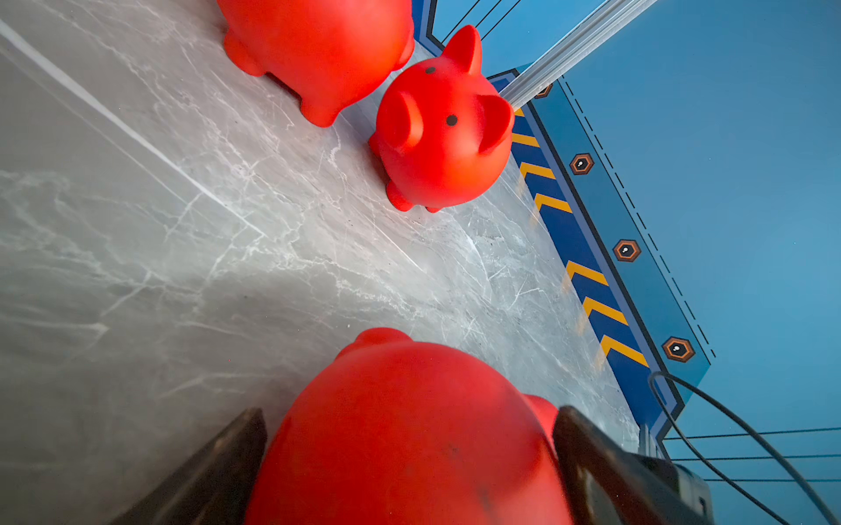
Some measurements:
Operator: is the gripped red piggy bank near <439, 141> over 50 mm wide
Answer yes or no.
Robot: yes
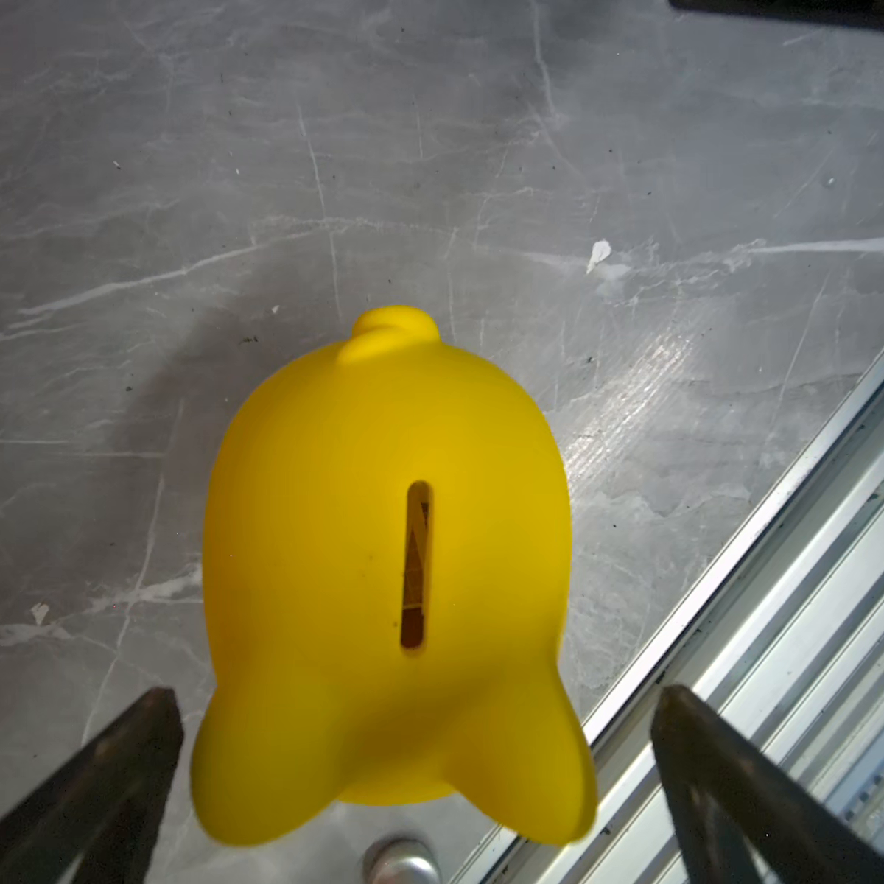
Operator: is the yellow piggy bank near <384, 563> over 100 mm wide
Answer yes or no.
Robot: no
